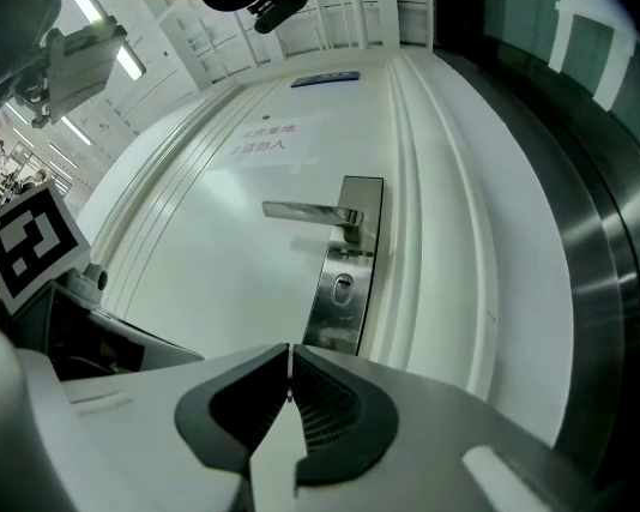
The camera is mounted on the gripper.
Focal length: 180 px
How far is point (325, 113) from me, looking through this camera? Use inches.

17.7 inches.

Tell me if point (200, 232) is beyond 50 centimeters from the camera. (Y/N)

N

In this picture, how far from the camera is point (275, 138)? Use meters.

About 0.435 meters from the camera.

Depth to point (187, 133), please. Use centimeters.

That's 60.7 centimeters.

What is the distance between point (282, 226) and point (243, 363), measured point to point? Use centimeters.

Roughly 24.9 centimeters in a straight line.

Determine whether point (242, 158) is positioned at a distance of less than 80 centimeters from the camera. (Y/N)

Y

